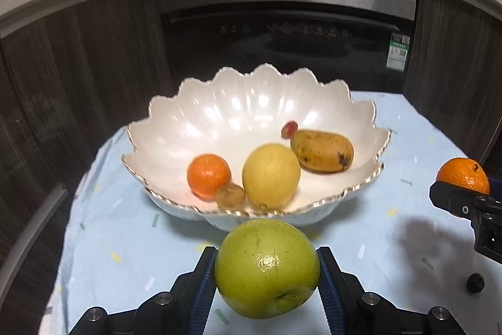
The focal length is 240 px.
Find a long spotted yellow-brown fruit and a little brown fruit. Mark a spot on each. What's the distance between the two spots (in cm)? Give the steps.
Long spotted yellow-brown fruit: at (323, 156), depth ≈ 24.7 cm
Little brown fruit: at (231, 195), depth ≈ 21.5 cm
Difference in the image plane ≈ 9.9 cm
Depth difference = 24.7 - 21.5 = 3.2 cm
Distance = sqrt(difference in the image plane^2 + depth difference^2) = sqrt(9.9^2 + 3.2^2) = 10.4 cm
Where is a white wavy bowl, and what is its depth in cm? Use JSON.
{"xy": [254, 95], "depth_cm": 34.5}
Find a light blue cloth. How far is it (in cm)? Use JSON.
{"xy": [119, 238], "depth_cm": 21.4}
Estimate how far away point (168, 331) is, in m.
0.062
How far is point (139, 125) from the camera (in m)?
0.248
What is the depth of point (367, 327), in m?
0.064
